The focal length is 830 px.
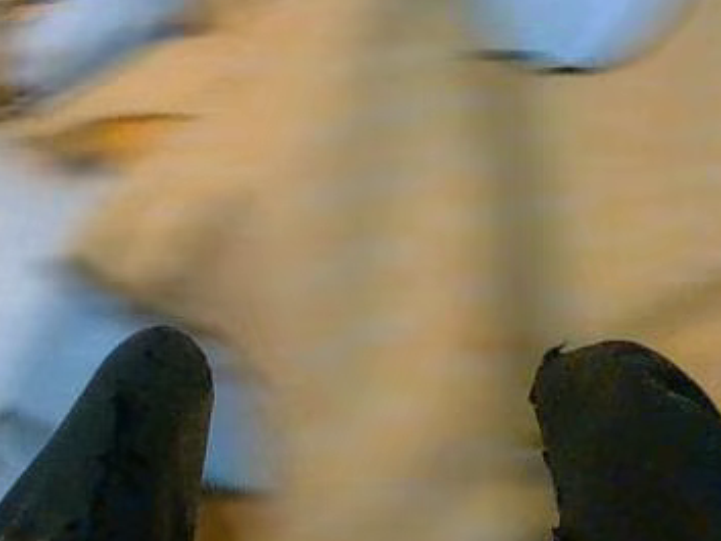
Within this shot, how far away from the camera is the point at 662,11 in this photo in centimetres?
38.7

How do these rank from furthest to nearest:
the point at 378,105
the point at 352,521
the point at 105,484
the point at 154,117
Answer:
the point at 154,117 > the point at 378,105 > the point at 352,521 > the point at 105,484

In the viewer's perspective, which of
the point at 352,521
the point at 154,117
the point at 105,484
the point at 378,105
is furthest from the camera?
the point at 154,117

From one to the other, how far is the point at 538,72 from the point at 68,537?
0.351m

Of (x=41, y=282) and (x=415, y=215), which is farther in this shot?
(x=41, y=282)

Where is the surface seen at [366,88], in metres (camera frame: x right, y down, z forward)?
(0.002, -0.065, 0.300)

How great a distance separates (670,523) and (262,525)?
19.8cm

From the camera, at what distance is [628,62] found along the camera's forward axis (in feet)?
1.212

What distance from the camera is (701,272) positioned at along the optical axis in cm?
29.4

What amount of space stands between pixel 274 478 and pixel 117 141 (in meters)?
0.224

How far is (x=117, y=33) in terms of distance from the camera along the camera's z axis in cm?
44.2

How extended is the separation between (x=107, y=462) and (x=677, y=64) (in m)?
0.344

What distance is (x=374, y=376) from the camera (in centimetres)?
25.1

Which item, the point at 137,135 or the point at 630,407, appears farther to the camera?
the point at 137,135

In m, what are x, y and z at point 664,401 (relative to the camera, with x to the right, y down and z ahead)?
(0.030, 0.013, 0.084)

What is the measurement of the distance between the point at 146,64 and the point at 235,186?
17.0 centimetres

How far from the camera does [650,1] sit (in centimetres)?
39.6

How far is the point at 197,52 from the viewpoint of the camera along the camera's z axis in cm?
41.1

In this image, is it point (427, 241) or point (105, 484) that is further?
point (427, 241)

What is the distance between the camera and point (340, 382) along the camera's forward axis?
0.827 feet

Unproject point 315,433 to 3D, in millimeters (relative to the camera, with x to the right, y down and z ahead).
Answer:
(-14, 50, 249)

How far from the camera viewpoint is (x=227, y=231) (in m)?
0.288
